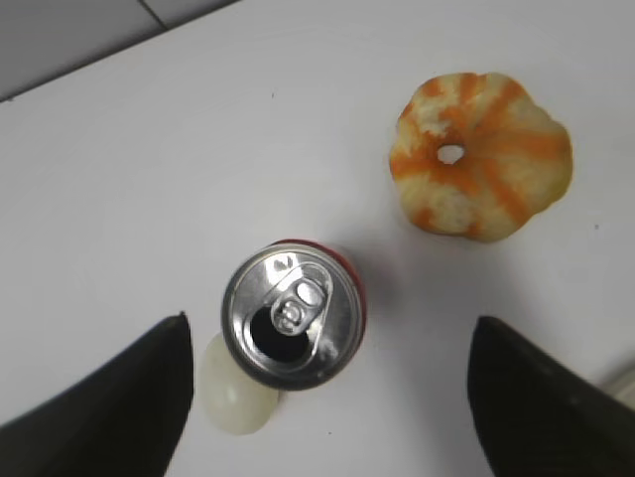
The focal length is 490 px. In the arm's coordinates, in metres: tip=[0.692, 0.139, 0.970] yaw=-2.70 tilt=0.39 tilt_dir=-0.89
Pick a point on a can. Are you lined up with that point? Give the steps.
Can: pixel (294, 302)
Where the gripper would land: (340, 308)
Error right in the image: about -0.017 m
Error up in the image: about 0.001 m
Image right, in the arm's axes = (cos(yaw), sin(yaw)) = (cos(-2.70), sin(-2.70)) = (-0.904, -0.427)
Image up, in the arm's axes = (-sin(yaw), cos(yaw)) = (0.427, -0.904)
Move = error right * image right + error up * image up = -0.017 * (-0.904, -0.427) + 0.001 * (0.427, -0.904) = (0.016, 0.006) m
New position = tip + move = (0.692, 0.139) + (0.016, 0.006) = (0.708, 0.145) m
Distance to move = sqrt(0.016^2 + 0.006^2) = 0.017 m
Lined up (within 0.02 m)? 0.017 < 0.02, so yes
